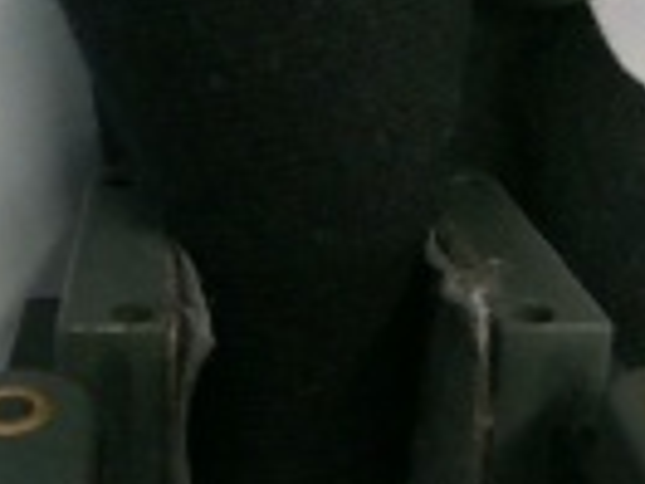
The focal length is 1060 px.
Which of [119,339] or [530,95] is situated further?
[530,95]

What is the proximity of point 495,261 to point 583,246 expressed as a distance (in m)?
0.017

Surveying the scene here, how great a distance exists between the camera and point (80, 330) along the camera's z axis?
71 mm

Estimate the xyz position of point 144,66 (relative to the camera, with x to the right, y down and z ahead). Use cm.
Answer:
(-1.3, -1.3, 7.5)

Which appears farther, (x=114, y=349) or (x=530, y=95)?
(x=530, y=95)

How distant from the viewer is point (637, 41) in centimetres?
18.3

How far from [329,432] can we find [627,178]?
36 millimetres

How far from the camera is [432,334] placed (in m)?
0.085

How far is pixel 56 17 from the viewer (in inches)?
4.55

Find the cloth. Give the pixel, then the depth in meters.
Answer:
[266,70], 0.074 meters

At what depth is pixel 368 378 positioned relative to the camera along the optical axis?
8.7 cm

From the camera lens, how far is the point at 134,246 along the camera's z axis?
0.270ft

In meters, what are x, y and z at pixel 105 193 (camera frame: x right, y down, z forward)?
(-0.021, -0.005, 0.101)

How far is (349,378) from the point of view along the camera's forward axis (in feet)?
0.284

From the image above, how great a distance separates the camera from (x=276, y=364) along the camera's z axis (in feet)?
0.279

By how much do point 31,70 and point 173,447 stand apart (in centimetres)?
5.4
